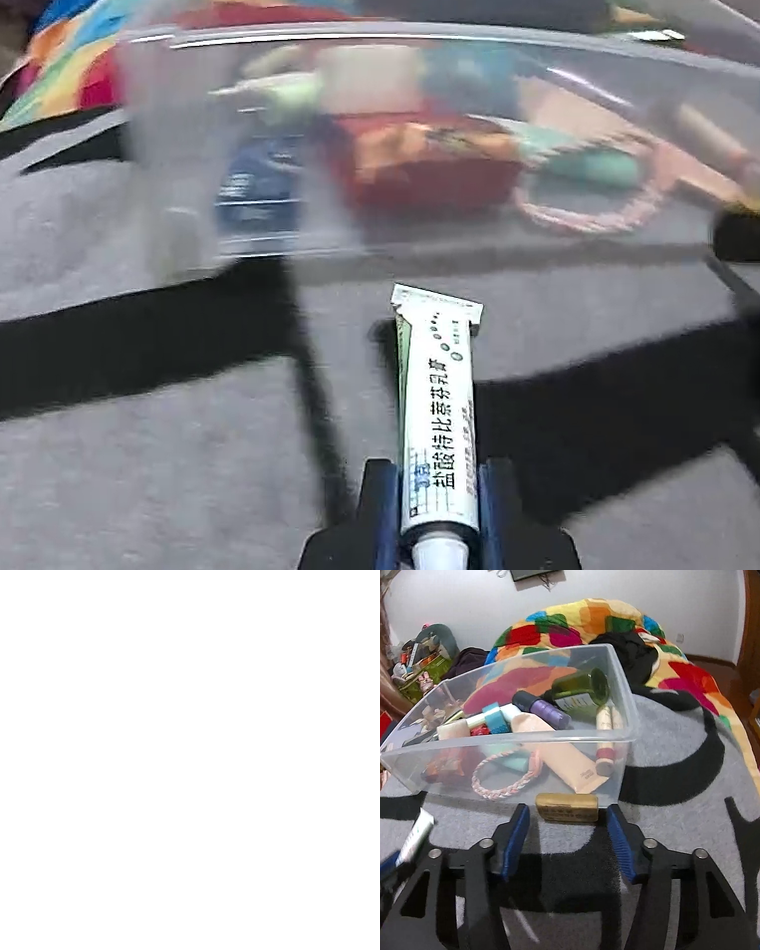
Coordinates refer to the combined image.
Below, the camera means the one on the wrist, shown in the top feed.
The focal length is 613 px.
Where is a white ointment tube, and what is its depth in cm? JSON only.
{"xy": [438, 421], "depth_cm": 12.8}
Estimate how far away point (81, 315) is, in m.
0.152
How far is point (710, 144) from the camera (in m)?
0.183
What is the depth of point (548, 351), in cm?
16.5
